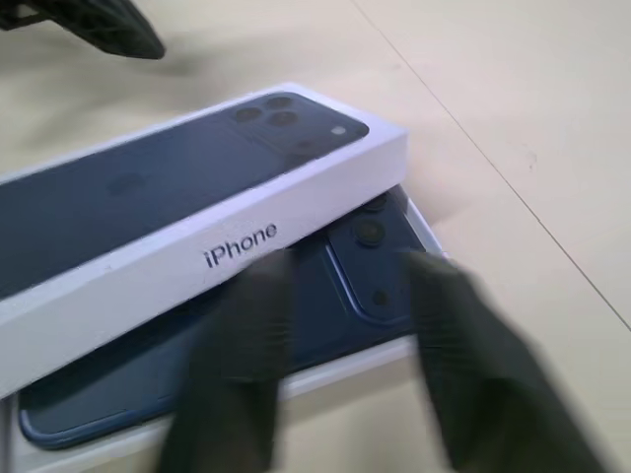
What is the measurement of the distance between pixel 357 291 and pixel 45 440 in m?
0.104

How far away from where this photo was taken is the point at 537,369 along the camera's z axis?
62 mm

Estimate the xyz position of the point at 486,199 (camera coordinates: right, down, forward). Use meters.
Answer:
(0.092, -0.019, 0.202)

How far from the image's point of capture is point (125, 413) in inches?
4.47

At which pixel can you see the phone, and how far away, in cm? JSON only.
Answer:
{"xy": [346, 286], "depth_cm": 14.3}

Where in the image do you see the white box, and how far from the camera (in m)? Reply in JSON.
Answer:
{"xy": [340, 372], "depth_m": 0.135}

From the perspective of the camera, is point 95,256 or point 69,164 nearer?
point 95,256

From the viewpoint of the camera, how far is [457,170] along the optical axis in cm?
21.2

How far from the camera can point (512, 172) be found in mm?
215

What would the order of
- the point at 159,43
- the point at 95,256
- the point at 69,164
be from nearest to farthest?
the point at 95,256 → the point at 69,164 → the point at 159,43

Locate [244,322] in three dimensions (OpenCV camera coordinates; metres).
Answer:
(-0.011, 0.015, 0.067)

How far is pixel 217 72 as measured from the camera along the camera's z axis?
253 mm

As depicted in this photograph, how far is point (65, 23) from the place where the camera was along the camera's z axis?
0.657 ft

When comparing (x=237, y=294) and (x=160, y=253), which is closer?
(x=237, y=294)

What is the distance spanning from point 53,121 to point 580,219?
29.3 cm

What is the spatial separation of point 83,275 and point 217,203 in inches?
1.78

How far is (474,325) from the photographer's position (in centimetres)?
6.8

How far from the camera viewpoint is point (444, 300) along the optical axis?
0.245ft

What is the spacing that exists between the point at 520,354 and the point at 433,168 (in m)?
0.163
